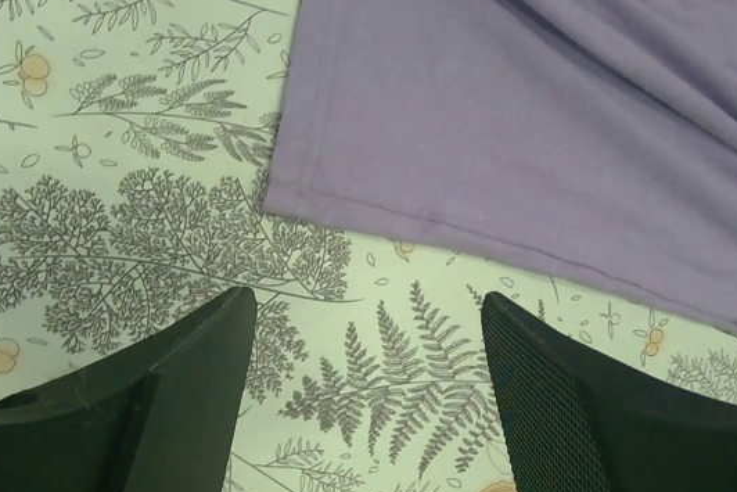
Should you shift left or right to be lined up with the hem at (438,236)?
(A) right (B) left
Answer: (A)
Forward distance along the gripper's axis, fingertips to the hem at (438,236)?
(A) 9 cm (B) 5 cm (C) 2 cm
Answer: (A)
